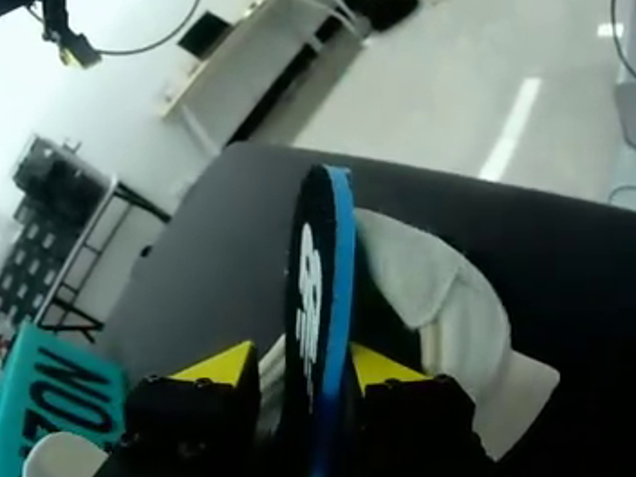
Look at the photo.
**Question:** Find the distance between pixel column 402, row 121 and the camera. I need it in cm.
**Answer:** About 170.8 cm.

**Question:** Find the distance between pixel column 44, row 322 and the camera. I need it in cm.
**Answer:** About 249.8 cm.

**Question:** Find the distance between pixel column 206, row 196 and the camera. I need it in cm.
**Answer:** About 60.1 cm.

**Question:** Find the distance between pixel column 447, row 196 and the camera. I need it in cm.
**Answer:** About 25.0 cm.

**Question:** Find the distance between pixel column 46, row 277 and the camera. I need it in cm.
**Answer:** About 211.4 cm.

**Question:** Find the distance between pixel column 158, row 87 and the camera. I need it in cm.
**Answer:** About 249.1 cm.

